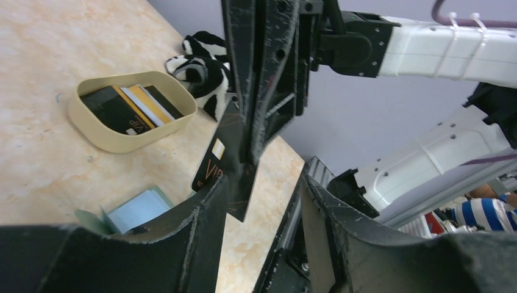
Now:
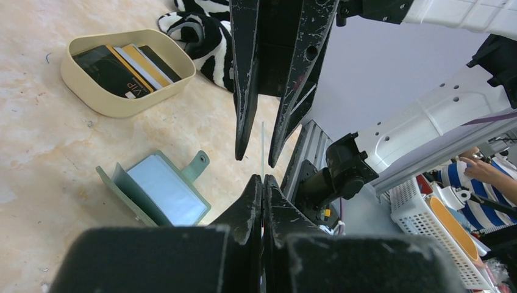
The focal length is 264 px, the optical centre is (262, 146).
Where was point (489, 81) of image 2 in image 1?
[484, 120]
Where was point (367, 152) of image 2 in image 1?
[366, 187]
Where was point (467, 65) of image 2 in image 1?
[463, 105]
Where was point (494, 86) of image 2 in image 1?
[488, 124]
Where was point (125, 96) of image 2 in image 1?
[126, 132]
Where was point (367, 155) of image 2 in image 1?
[366, 190]
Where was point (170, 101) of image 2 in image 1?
[171, 137]
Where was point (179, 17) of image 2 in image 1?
[185, 59]
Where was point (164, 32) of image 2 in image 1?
[170, 73]
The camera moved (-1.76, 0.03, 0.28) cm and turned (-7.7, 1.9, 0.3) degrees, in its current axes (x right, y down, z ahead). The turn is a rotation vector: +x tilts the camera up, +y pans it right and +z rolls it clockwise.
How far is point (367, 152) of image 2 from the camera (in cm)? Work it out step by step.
Same point in image 1: (366, 187)
Lens distortion: small
Corrected for the turn = (366, 187) rotated by (7.7, -1.9, -0.3) degrees = (355, 150)
Shift in x = 355 - 367 = -12 px
Pixels from centre = 355 - 262 = 93 px
Depth = (focal length * move right - pixels from centre * move ahead) / shift = (264 * (-1.76) - 93 * 0.28) / (-12) = (-464.64 - 26.04) / (-12) = -490.68 / (-12) = 40.9 cm
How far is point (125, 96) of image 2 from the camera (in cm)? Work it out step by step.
Same point in image 1: (126, 132)
Lens distortion: small
Corrected for the turn = (126, 132) rotated by (7.7, -1.9, -0.3) degrees = (112, 96)
Shift in x = 112 - 125 = -13 px
Pixels from centre = 112 - 262 = -150 px
Depth = (focal length * move right - pixels from centre * move ahead) / shift = (264 * (-1.76) - (-150) * 0.28) / (-13) = (-464.64 - (-42)) / (-13) = -422.64 / (-13) = 32.5 cm
